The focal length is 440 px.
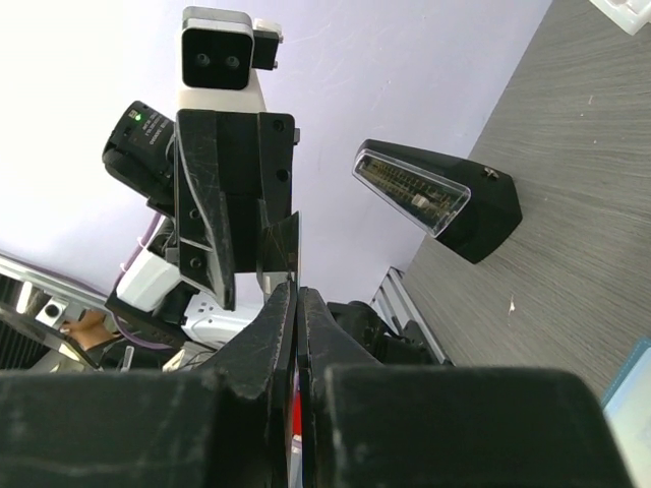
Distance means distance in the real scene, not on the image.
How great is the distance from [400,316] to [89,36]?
27.47 inches

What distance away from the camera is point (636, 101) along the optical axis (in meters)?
0.429

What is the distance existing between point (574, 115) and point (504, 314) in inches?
9.58

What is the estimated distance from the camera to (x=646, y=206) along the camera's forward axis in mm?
366

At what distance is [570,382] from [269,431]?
1.42 inches

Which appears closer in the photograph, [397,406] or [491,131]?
[397,406]

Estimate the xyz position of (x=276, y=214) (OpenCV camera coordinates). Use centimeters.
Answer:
(-2.7, -1.6, 24.0)

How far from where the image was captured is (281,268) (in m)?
0.217

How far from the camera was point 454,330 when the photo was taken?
566mm

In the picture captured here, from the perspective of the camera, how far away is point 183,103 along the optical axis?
265mm

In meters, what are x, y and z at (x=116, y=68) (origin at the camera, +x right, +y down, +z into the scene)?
(-0.356, -0.298, 0.727)

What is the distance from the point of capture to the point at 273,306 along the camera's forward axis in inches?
4.70

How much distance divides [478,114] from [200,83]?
629mm

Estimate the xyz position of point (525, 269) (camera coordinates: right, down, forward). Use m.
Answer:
(0.213, 0.028, 0.478)

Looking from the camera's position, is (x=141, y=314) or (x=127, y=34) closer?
(x=141, y=314)

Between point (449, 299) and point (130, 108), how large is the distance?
0.461 m

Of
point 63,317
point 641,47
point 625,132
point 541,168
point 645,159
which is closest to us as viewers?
point 645,159

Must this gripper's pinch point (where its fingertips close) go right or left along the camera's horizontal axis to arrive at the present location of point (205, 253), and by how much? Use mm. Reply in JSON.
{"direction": "left", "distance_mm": 58}

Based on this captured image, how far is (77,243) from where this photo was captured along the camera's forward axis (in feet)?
2.681

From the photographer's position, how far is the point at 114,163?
12.79 inches

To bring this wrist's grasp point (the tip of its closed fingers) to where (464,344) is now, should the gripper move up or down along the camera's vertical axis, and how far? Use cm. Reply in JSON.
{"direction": "down", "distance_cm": 10.2}

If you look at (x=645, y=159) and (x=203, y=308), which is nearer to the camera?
(x=645, y=159)

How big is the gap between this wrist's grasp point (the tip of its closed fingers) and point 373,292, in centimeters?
74.9

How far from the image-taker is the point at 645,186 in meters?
0.376

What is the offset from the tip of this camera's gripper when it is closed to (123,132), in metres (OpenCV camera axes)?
(-0.140, -0.100, 0.171)

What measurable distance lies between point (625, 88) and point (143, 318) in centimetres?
59.9

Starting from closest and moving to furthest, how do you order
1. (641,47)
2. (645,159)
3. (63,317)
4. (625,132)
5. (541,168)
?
(645,159)
(625,132)
(641,47)
(541,168)
(63,317)
